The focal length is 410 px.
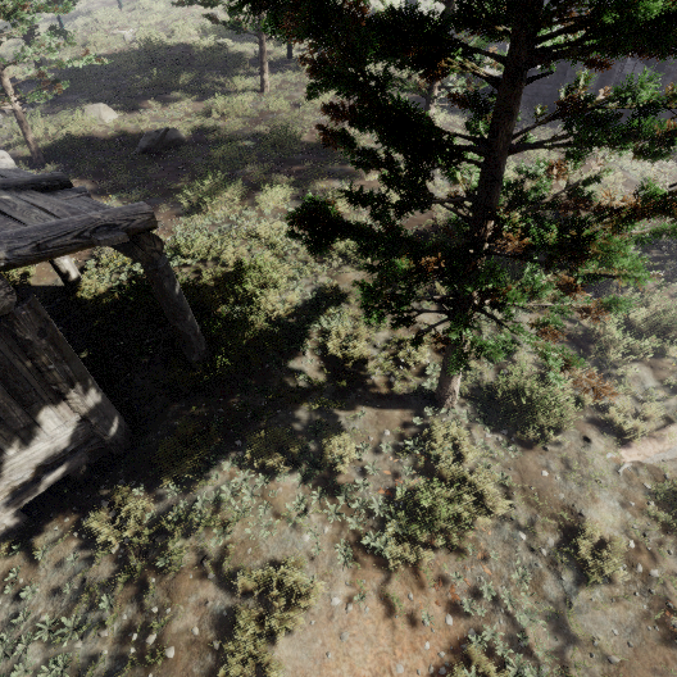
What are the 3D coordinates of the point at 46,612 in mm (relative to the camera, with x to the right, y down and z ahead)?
(-3926, 3673, 5585)

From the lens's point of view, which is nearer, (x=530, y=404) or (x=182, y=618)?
(x=182, y=618)

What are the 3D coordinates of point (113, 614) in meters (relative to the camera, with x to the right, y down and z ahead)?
(-2.92, 3.58, 5.40)

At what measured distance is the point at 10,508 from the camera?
229 inches

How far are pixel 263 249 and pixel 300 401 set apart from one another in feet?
16.8

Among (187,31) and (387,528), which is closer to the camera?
(387,528)

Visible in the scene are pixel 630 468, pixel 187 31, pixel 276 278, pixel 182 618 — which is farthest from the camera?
pixel 187 31

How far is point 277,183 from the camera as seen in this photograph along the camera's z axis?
1262cm

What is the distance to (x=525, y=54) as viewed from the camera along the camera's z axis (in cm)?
432

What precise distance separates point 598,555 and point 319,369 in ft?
17.3

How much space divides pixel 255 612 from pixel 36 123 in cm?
1916

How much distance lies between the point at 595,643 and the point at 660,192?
5.56 m

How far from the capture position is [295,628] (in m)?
5.15

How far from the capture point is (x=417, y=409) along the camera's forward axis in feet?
25.4

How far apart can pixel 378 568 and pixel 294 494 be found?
160cm

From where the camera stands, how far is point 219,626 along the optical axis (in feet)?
17.1

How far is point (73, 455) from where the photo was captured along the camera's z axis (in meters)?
6.41

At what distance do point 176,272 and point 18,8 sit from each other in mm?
8264

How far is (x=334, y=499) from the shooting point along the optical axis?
6.46m

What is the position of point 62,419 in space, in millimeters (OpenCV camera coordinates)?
(-4106, 1203, 6078)

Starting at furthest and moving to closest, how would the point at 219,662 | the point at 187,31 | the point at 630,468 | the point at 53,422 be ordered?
the point at 187,31 > the point at 630,468 > the point at 53,422 > the point at 219,662

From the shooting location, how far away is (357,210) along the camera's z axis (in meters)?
12.6

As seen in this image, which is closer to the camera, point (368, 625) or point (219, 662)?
point (219, 662)
